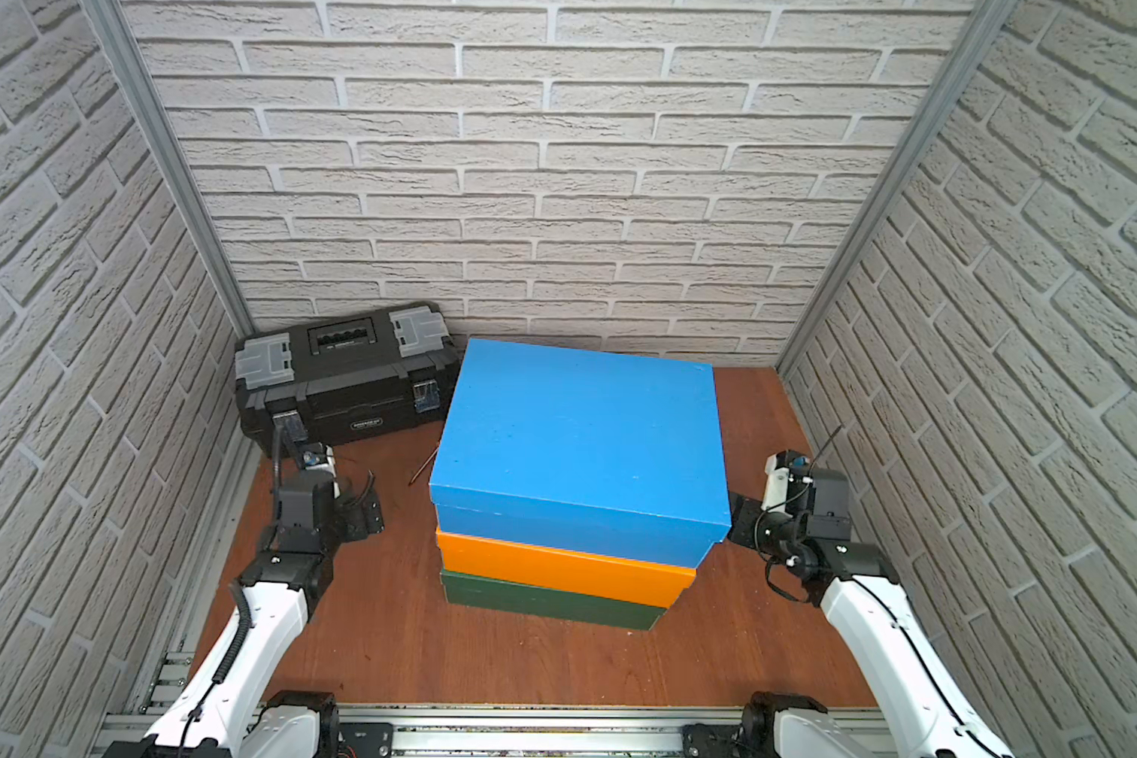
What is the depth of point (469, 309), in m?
1.16
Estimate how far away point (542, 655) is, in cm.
84.6
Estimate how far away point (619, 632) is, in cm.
86.9
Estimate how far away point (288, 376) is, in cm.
96.9
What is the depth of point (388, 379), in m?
0.99
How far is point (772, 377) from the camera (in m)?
1.24
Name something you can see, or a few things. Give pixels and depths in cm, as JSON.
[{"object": "green shoebox", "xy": [464, 590], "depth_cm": 81.3}, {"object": "blue shoebox", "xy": [514, 470], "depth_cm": 63.3}, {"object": "orange shoebox", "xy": [583, 573], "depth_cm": 68.2}, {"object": "black grey toolbox", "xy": [407, 357], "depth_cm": 100.2}]
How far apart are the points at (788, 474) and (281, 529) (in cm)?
61.1
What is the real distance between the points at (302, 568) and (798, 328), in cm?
108.8
